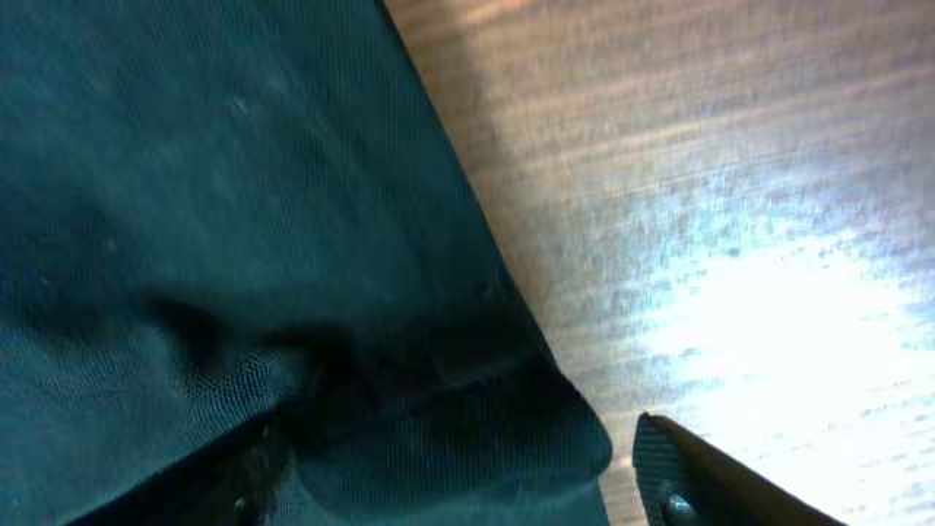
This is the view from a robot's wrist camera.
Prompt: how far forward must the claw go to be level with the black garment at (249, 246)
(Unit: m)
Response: 0.027

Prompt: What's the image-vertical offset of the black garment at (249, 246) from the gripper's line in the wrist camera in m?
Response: up: 0.030

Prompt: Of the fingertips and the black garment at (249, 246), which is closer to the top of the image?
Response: the black garment at (249, 246)

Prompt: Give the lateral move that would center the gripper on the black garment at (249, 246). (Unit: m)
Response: left: 0.048

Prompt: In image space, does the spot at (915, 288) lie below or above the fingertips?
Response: above

